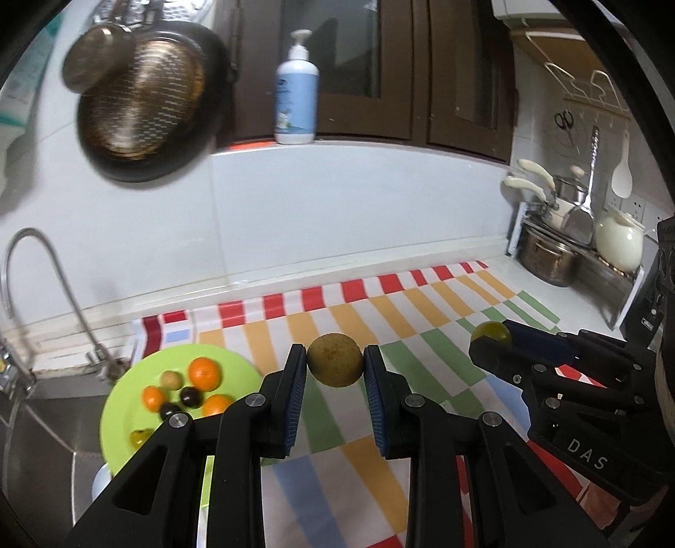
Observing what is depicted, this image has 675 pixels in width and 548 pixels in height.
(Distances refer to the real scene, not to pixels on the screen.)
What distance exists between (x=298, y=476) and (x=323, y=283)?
12.02 inches

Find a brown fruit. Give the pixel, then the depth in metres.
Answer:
[334,359], 0.113 metres

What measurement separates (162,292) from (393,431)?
0.401 m

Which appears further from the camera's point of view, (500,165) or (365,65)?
(500,165)

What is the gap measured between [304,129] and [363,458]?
1.350ft

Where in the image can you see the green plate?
(122, 405)

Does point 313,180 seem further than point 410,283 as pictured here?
No

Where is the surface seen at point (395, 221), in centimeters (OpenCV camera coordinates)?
(11.0, -11.7, 45.2)

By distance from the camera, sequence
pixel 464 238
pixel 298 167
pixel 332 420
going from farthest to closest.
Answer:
pixel 464 238 > pixel 298 167 > pixel 332 420

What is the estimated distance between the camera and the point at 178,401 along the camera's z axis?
23.4 cm

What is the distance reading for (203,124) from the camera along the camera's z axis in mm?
234

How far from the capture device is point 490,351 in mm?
126

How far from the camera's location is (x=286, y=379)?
0.088m

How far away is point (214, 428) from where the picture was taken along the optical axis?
0.066 metres

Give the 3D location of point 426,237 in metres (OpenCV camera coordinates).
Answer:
(0.189, -0.101, 0.502)

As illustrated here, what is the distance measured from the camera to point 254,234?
36.5 cm

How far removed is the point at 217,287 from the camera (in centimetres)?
37.9

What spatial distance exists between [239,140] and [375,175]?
226 mm

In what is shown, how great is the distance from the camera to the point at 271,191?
1.120 ft
